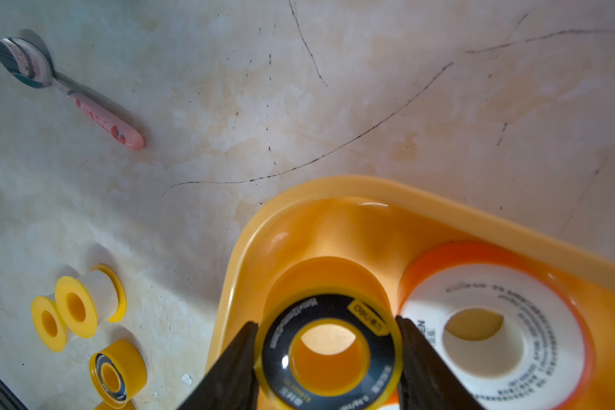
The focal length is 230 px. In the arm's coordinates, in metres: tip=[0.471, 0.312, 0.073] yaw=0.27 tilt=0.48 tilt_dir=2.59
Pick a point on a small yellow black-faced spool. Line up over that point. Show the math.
Small yellow black-faced spool: at (328, 291)
Spot straight below the gripper: (358, 280)
Error right in the picture: about 0.005 m (measured parallel to the ground, though from here the point appears left of the landing spot)
Error up in the picture: about 0.025 m (measured parallel to the ground, though from here the point appears below the landing spot)
Picture right, in the arm's axes = (cos(yaw), sin(yaw)) = (cos(0.27), sin(0.27)) = (0.964, 0.267)
Picture up, in the arm's axes = (-sin(yaw), cos(yaw)) = (-0.267, 0.964)
Move = error right * picture right + error up * picture up = 0.005 * (0.964, 0.267) + 0.025 * (-0.267, 0.964) = (-0.002, 0.025) m
Target = tip + move = (0.471, 0.312) + (-0.002, 0.025) = (0.469, 0.337) m
Length of the move = sqrt((-0.002)^2 + 0.025^2) = 0.025 m
Already lined up (within 0.02 m)? 0.025 >= 0.02, so no
